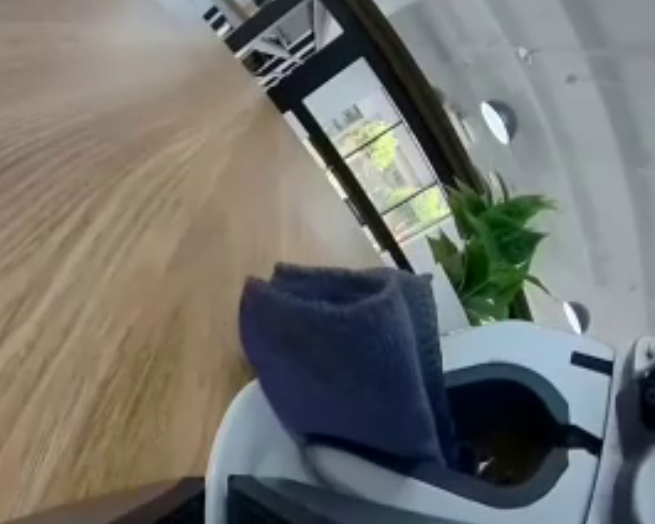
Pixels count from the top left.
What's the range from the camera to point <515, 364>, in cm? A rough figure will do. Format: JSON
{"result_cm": 14}
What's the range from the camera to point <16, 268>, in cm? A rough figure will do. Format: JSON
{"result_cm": 8}
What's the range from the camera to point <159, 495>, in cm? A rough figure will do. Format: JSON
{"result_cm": 8}
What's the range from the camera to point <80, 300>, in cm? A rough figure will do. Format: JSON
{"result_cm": 9}
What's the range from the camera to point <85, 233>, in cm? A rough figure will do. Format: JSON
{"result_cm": 11}
